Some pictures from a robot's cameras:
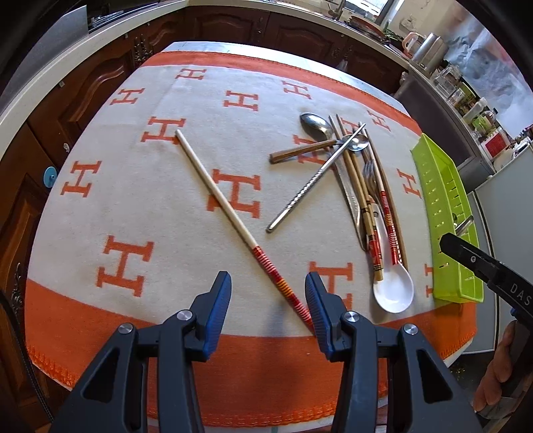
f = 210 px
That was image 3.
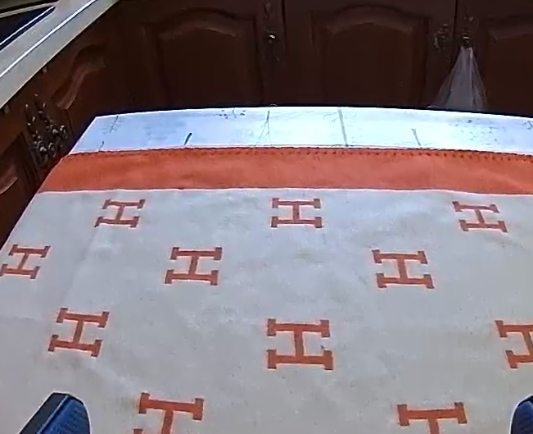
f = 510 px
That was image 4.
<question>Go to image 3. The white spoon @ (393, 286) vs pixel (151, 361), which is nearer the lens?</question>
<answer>pixel (151, 361)</answer>
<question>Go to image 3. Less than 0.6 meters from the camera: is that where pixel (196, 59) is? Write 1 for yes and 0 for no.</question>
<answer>1</answer>
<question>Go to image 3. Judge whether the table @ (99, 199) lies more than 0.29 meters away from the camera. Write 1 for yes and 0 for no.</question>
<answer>0</answer>
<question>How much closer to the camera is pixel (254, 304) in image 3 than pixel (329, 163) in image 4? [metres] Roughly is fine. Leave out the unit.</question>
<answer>0.38</answer>
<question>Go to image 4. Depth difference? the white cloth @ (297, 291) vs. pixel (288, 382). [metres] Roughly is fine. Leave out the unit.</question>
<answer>0.06</answer>
